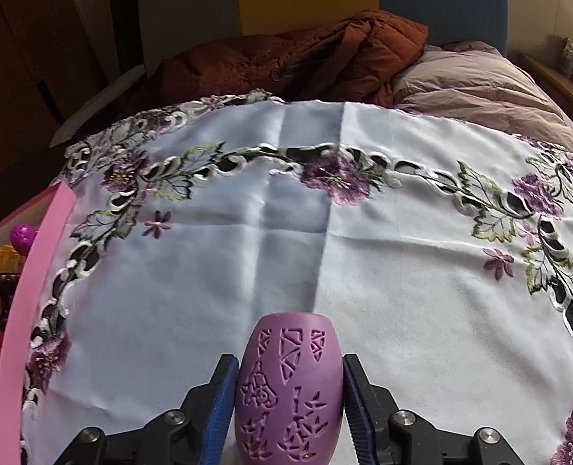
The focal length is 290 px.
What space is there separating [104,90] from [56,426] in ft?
3.008

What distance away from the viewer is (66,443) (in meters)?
0.112

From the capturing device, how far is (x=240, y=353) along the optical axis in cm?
15.2

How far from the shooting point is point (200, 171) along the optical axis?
258 mm

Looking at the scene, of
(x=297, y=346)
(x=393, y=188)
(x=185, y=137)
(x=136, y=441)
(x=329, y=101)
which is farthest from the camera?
(x=329, y=101)

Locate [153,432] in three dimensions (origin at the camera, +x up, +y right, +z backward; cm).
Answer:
(-5.3, -3.8, -6.0)

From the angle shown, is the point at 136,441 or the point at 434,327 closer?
the point at 136,441

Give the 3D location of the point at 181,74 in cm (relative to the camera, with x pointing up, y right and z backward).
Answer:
(37.6, -23.6, -58.1)

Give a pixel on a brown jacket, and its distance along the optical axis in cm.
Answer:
[314,63], 50.2 cm

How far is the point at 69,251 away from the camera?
0.738ft

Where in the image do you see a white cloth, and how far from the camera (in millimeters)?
(204,314), 169 millimeters

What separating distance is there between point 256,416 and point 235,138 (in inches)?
10.49

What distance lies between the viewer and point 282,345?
0.325ft

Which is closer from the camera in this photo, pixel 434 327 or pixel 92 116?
pixel 434 327

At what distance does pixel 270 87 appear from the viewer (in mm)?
507

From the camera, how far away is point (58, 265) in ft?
0.707

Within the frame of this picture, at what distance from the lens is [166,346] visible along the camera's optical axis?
0.157 meters

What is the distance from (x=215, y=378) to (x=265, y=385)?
18 millimetres
